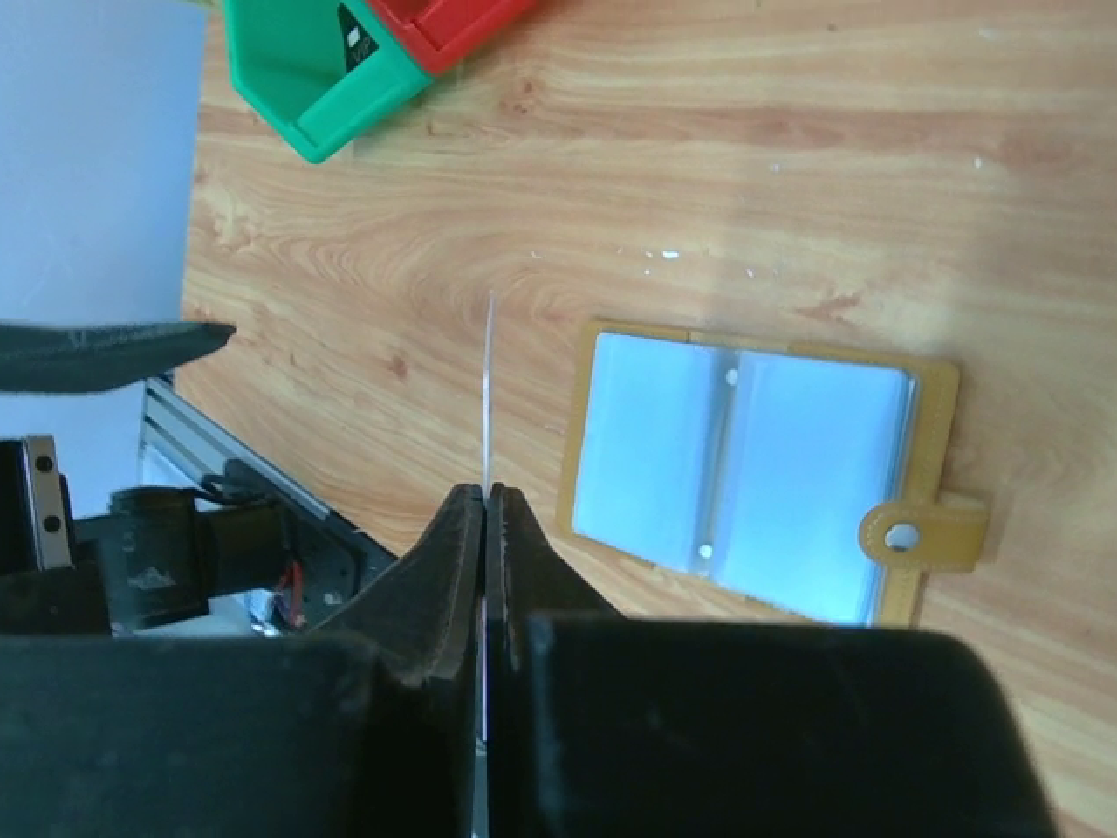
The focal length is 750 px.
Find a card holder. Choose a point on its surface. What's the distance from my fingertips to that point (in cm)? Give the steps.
Where the fingertips would meet: pixel (452, 505), depth: about 14.9 cm
Card holder: pixel (760, 446), depth: about 28.6 cm
Ahead = object depth - fingertip depth = 28.6 - 14.9 = 13.7 cm
Right of the fingertips: about 11.2 cm
Down from the fingertips: about -0.6 cm
Distance = sqrt(ahead^2 + right^2 + down^2) = sqrt(13.7^2 + 11.2^2 + (-0.6)^2) = 17.7 cm
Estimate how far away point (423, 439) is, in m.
0.450
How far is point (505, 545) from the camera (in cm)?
10.6
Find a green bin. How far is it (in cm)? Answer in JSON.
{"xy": [308, 65], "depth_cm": 47.0}
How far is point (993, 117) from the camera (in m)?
0.235
